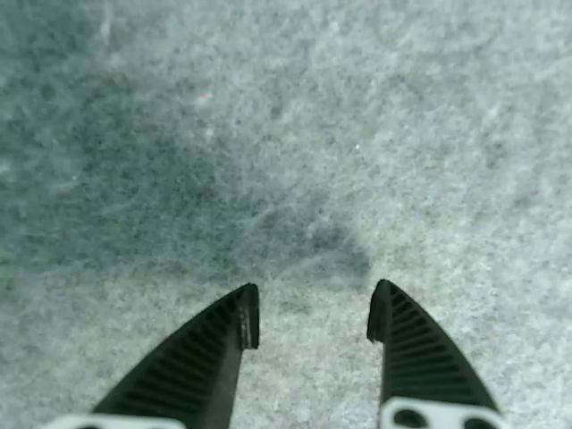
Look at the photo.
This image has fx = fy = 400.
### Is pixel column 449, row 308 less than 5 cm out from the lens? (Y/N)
N

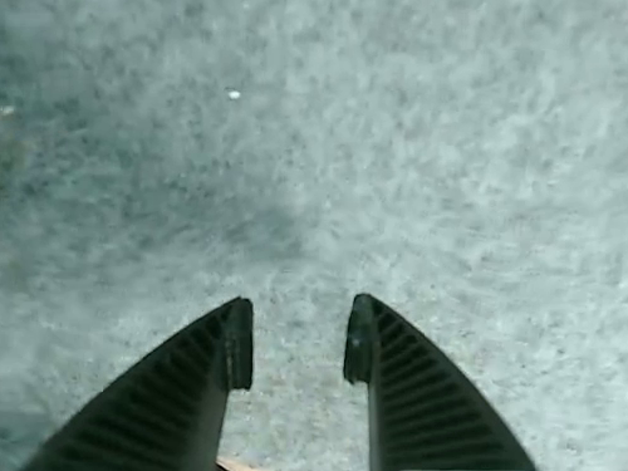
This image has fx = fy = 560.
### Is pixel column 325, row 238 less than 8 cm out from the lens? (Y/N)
N

